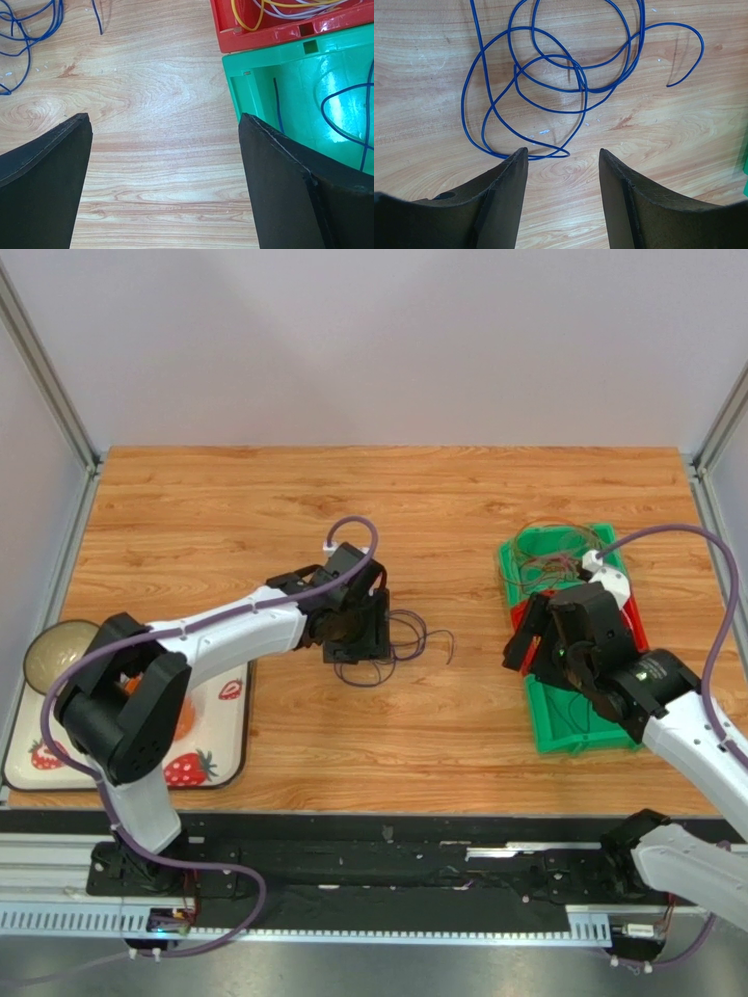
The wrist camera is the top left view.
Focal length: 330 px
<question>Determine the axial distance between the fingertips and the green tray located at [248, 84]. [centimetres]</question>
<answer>Roughly 5.9 centimetres</answer>
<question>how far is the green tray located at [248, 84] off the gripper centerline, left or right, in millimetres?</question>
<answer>Right: 57 millimetres</answer>
